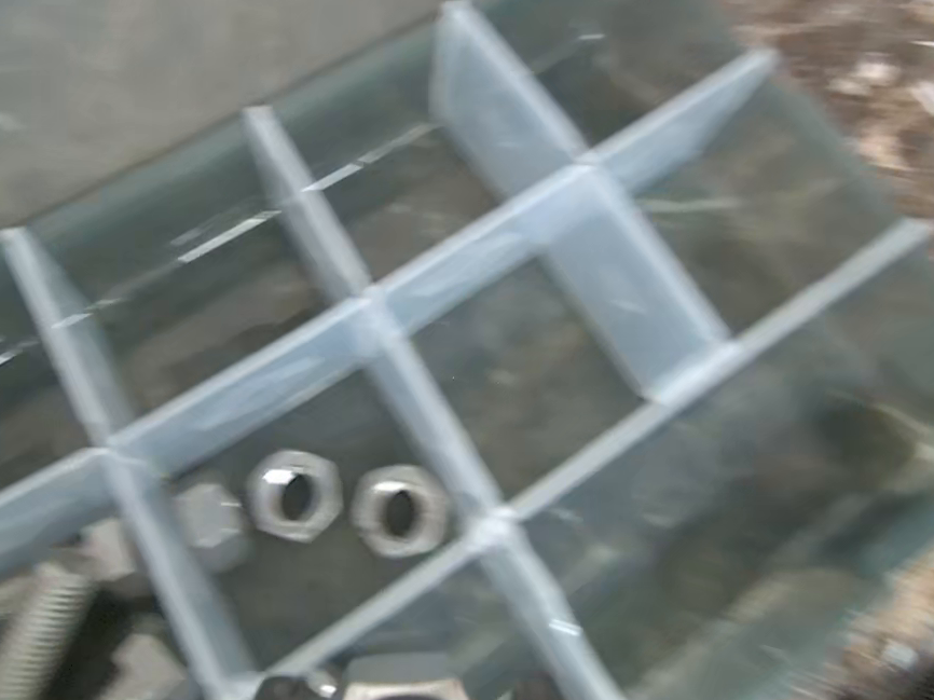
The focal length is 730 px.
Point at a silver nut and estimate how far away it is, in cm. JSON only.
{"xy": [292, 494], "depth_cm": 22.4}
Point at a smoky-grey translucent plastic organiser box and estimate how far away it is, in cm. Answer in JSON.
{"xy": [155, 311], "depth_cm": 24.3}
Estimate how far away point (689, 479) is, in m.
0.233
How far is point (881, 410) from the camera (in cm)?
24.3
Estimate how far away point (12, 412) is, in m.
0.231
